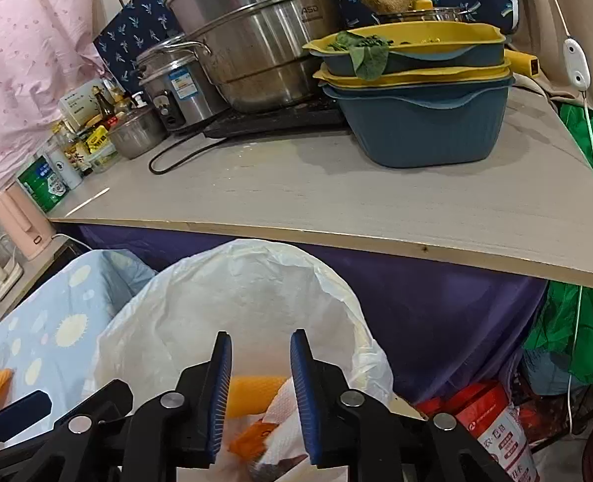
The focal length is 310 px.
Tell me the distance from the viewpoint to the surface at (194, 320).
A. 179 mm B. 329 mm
B

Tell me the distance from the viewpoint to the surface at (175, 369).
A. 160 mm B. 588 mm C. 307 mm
C

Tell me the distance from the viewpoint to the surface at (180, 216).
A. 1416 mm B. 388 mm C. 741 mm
B

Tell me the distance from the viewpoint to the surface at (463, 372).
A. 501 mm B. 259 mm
A

